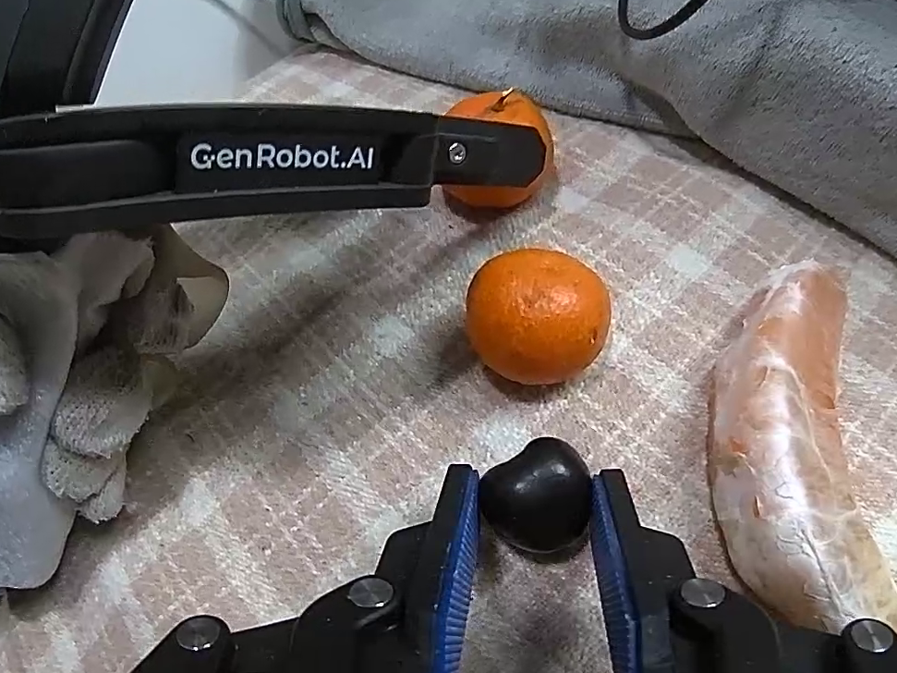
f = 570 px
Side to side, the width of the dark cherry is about 25 mm.
